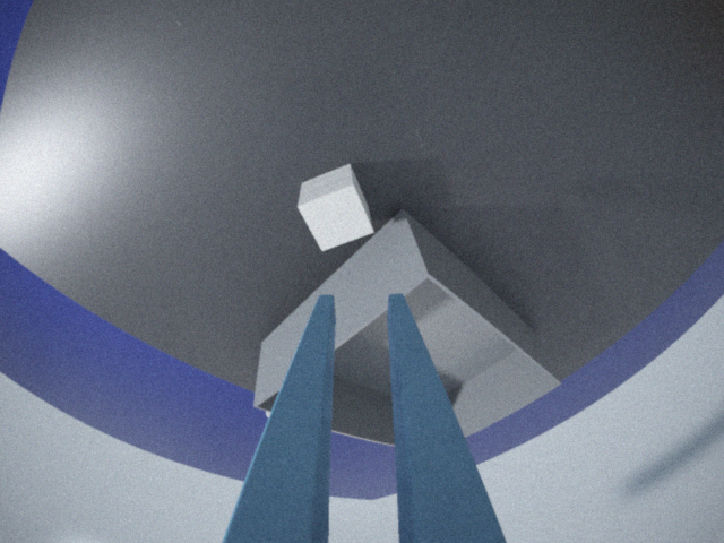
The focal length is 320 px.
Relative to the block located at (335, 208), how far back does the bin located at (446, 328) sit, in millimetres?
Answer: Around 134 mm.
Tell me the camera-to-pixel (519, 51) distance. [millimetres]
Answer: Around 162 mm.
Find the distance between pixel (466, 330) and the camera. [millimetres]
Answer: Around 332 mm.
